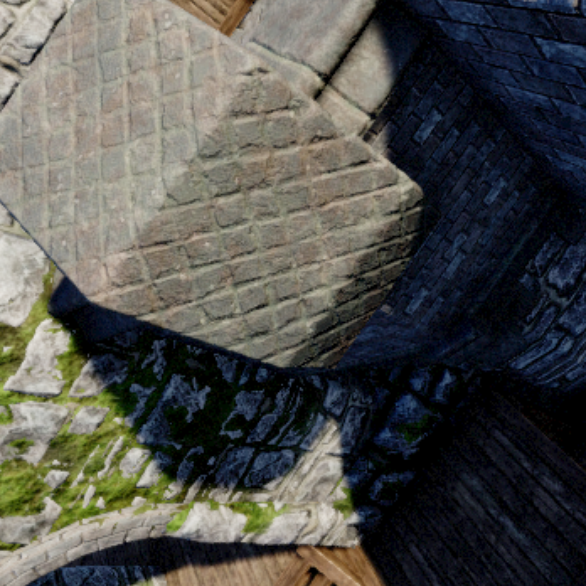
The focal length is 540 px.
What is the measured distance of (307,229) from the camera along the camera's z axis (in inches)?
114

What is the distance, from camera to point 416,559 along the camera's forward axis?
6.92m

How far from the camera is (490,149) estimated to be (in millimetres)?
3840

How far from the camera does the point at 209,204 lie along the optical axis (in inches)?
103

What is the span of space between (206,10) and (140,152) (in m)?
5.06

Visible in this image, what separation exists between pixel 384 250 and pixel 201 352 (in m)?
2.75

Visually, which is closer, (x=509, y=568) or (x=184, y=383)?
(x=184, y=383)

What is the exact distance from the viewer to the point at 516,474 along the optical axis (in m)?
6.27

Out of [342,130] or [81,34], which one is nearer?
[342,130]

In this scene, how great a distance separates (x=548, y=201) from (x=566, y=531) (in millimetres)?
3691

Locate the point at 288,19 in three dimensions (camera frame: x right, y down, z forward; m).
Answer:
(-0.01, -1.79, 3.41)

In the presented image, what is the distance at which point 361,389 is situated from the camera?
6999mm

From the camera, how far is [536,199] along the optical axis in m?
4.33

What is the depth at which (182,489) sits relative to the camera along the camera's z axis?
6.11 m

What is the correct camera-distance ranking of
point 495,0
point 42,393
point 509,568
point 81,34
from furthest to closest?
point 509,568 → point 42,393 → point 81,34 → point 495,0

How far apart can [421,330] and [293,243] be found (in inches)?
80.6

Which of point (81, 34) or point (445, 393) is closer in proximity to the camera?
point (81, 34)

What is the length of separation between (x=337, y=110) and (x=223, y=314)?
4.53ft

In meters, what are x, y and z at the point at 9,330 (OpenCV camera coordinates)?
(-2.07, 0.25, 4.56)

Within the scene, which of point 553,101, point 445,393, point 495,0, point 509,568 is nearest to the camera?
point 495,0

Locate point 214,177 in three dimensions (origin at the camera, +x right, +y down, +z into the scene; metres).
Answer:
(-0.34, -0.54, 2.55)

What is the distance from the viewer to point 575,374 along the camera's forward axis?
733 centimetres

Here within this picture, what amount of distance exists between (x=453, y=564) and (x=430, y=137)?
210 inches
